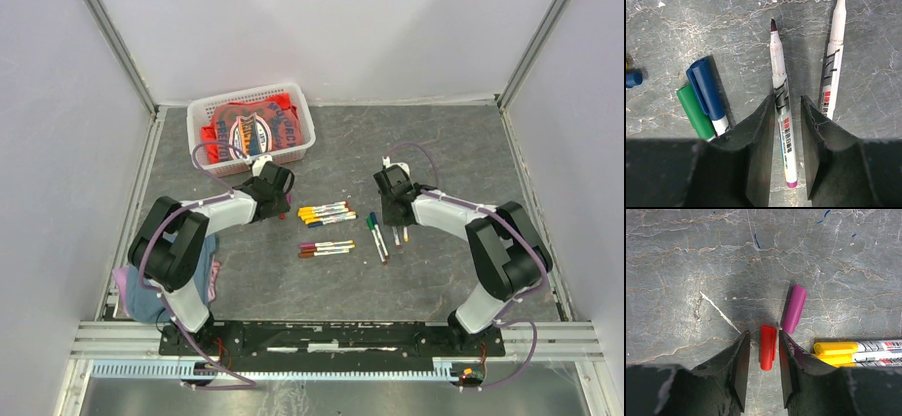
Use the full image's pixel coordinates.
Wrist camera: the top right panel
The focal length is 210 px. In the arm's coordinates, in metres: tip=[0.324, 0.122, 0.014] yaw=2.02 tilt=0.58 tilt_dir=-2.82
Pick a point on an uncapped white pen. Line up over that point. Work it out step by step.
Uncapped white pen: pixel (778, 64)
Where the gripper would land: (787, 102)
Offset right in the picture ≈ -0.006 m
Offset up in the picture ≈ 0.029 m
Picture right, in the arm's axes = (cos(yaw), sin(yaw)) = (cos(2.02), sin(2.02)) = (-0.434, 0.901)
Picture up, in the arm's axes = (-sin(yaw), cos(yaw)) = (-0.901, -0.434)
Move = offset right * picture right + offset up * picture up = -0.006 * (-0.434, 0.901) + 0.029 * (-0.901, -0.434) = (-0.024, -0.018) m
Target = tip + move = (0.324, 0.122) + (-0.024, -0.018) = (0.300, 0.104) m
Length of the move = sqrt((-0.024)^2 + (-0.018)^2) = 0.030 m
Already lined up (within 0.02 m)? 0.030 >= 0.02, so no
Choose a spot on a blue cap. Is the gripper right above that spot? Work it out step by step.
Blue cap: pixel (705, 84)
Where the gripper would land: (787, 102)
Offset right in the picture ≈ -0.053 m
Offset up in the picture ≈ 0.018 m
Picture right, in the arm's axes = (cos(yaw), sin(yaw)) = (cos(2.02), sin(2.02)) = (-0.434, 0.901)
Picture up, in the arm's axes = (-sin(yaw), cos(yaw)) = (-0.901, -0.434)
Move = offset right * picture right + offset up * picture up = -0.053 * (-0.434, 0.901) + 0.018 * (-0.901, -0.434) = (0.007, -0.056) m
Target = tip + move = (0.324, 0.122) + (0.007, -0.056) = (0.331, 0.066) m
Length of the move = sqrt(0.007^2 + (-0.056)^2) = 0.056 m
Lined up (within 0.02 m)? 0.056 >= 0.02, so no
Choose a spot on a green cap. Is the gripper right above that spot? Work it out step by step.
Green cap: pixel (692, 110)
Where the gripper would land: (787, 102)
Offset right in the picture ≈ -0.064 m
Offset up in the picture ≈ -0.001 m
Picture right, in the arm's axes = (cos(yaw), sin(yaw)) = (cos(2.02), sin(2.02)) = (-0.434, 0.901)
Picture up, in the arm's axes = (-sin(yaw), cos(yaw)) = (-0.901, -0.434)
Move = offset right * picture right + offset up * picture up = -0.064 * (-0.434, 0.901) + (-0.001) * (-0.901, -0.434) = (0.029, -0.057) m
Target = tip + move = (0.324, 0.122) + (0.029, -0.057) = (0.353, 0.065) m
Length of the move = sqrt(0.029^2 + (-0.057)^2) = 0.064 m
Lined up (within 0.02 m)? 0.064 >= 0.02, so no
